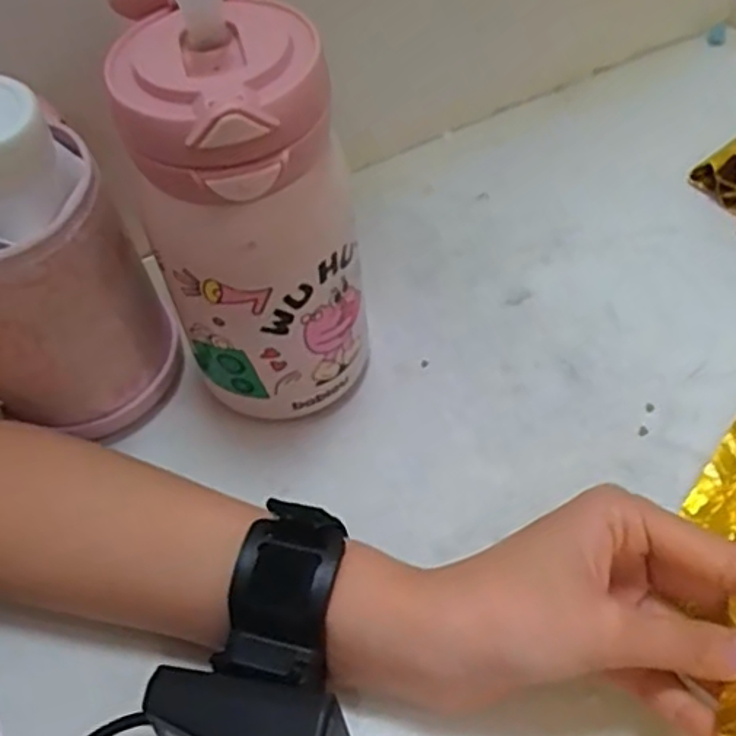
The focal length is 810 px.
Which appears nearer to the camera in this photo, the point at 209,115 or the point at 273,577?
the point at 209,115

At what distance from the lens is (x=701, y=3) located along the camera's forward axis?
21.33 inches

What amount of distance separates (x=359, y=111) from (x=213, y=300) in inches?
10.28

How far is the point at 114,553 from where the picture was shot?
0.304 m

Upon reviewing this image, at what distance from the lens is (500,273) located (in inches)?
17.37

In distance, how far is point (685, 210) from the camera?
1.496 feet

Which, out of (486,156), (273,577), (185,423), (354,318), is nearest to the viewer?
(273,577)

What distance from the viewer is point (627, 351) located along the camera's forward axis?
0.405 meters

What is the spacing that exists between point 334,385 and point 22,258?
14.6 cm

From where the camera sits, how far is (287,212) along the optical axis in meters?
0.291

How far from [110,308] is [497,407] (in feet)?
0.598

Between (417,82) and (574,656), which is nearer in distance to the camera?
(574,656)

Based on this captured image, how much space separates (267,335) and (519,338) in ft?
0.466

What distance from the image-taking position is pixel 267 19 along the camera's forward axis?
0.290 m

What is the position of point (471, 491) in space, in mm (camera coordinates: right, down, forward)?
(46, 55, 360)

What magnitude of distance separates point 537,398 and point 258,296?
0.151m

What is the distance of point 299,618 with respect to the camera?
0.283 metres

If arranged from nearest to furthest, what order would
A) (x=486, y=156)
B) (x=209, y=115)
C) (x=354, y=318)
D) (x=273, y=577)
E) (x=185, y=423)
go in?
(x=209, y=115), (x=273, y=577), (x=354, y=318), (x=185, y=423), (x=486, y=156)

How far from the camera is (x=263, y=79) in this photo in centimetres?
26.4

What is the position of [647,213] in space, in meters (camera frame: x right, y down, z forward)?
(0.155, -0.086, 0.455)

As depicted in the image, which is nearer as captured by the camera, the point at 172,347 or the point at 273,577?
the point at 273,577

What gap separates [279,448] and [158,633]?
10.9 centimetres

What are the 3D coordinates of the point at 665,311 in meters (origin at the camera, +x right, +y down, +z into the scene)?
(0.152, -0.029, 0.418)
